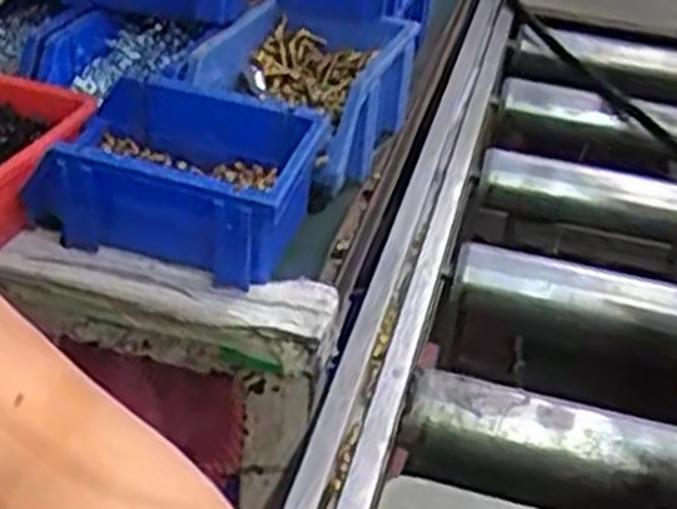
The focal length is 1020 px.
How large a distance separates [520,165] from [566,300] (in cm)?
15.2

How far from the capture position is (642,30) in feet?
3.434

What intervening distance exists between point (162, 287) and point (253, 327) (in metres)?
0.062

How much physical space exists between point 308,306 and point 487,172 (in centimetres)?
30.1

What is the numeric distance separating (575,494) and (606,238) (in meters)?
0.341

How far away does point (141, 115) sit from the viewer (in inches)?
25.71

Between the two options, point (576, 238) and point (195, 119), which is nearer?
point (195, 119)

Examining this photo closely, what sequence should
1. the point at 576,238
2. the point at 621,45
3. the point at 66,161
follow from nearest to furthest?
the point at 66,161 → the point at 576,238 → the point at 621,45

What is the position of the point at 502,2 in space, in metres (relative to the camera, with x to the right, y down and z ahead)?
(0.170, -0.262, 1.059)

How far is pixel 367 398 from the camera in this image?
1.871 feet

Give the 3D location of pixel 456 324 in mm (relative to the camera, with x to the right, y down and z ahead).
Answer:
(86, 51, 745)

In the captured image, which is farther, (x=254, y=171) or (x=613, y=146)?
(x=613, y=146)

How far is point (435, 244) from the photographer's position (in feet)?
2.268

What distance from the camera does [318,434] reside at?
0.538 meters

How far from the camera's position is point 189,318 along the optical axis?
564 mm

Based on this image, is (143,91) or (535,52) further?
(535,52)

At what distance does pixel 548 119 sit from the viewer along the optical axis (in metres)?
0.945

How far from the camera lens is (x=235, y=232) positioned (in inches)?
22.12

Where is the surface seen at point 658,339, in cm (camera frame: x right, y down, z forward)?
(22.4, 5.9, 72.0)

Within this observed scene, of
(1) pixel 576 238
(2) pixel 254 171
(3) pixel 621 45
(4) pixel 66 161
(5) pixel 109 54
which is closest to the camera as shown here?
(4) pixel 66 161

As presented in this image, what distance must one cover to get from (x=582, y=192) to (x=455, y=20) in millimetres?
270

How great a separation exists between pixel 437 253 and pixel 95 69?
28.2 cm

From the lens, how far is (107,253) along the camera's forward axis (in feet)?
1.983
